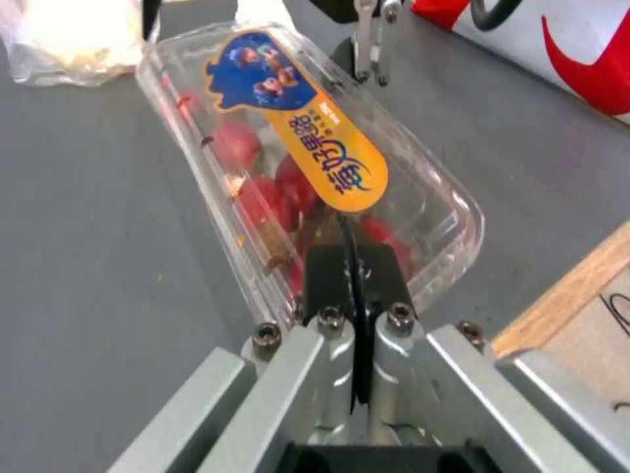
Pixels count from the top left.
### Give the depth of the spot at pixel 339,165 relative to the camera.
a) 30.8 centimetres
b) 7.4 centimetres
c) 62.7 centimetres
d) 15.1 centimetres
d) 15.1 centimetres

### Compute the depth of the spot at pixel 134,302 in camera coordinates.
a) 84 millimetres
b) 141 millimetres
b) 141 millimetres

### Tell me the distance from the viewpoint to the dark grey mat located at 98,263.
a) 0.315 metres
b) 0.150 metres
b) 0.150 metres

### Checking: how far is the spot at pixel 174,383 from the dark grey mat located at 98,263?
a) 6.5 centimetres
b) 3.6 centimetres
a) 6.5 centimetres

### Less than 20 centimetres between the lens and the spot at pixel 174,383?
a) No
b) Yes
b) Yes

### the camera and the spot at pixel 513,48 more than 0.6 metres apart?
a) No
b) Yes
a) No

